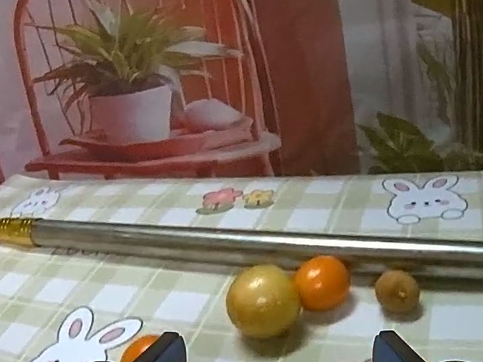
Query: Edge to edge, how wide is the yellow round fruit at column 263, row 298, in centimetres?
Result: 4.5 cm
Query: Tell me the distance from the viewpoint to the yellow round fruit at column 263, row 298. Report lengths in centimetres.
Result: 30.1 cm
